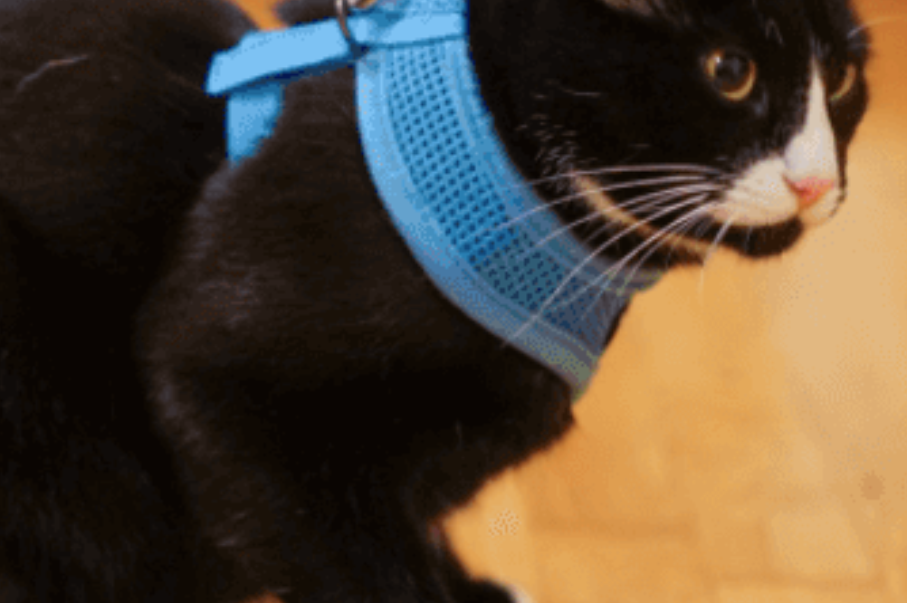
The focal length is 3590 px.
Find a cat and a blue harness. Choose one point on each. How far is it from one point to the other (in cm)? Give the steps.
Cat: at (161, 370), depth ≈ 89.5 cm
Blue harness: at (441, 169), depth ≈ 87.1 cm
Gap across the image ≈ 8.4 cm
Depth gap = 89.5 - 87.1 = 2.4 cm
Total distance = sqrt(gap across the image^2 + depth gap^2) = sqrt(8.4^2 + 2.4^2) = 8.7 cm
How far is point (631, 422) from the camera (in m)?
1.168
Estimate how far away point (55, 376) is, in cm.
90.3
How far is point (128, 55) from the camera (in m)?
0.922
